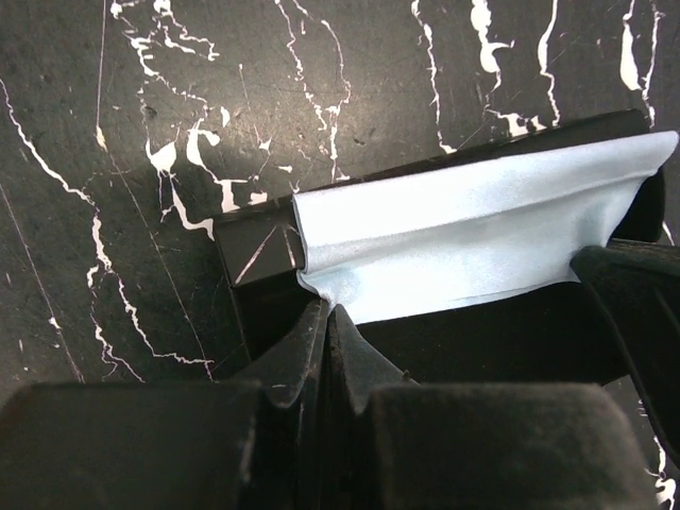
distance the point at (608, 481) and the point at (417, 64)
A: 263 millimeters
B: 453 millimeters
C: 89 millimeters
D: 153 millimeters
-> D
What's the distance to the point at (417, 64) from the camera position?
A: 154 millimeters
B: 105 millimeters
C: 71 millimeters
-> A
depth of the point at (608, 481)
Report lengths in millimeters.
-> 29 millimeters
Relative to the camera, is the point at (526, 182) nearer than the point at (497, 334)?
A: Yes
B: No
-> A
